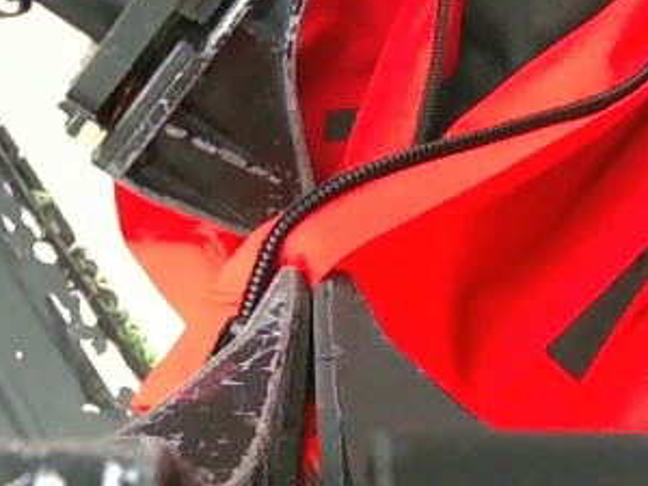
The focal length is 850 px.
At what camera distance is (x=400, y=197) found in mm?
156

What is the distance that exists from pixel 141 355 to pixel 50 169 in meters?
0.096

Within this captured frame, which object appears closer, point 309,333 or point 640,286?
point 309,333

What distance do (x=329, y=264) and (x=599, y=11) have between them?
0.173 meters

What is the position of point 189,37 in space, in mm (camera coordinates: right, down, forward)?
(-38, -58, 237)

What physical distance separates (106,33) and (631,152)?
162 mm

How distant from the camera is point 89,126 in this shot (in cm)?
25.1

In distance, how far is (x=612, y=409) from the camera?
0.264 meters

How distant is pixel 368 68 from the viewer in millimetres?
330

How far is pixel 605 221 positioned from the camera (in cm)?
25.9

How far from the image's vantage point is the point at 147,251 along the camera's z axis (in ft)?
1.031

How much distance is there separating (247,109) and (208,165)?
0.076 feet

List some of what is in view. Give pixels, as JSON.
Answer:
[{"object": "zipper teeth", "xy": [513, 130]}]

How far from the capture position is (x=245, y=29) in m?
0.239

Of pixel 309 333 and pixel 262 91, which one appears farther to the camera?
pixel 262 91

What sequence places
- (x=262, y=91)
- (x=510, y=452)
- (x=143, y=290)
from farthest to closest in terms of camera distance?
(x=143, y=290), (x=262, y=91), (x=510, y=452)

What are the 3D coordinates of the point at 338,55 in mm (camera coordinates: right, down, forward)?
(6, -75, 333)

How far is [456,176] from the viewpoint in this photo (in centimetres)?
16.4
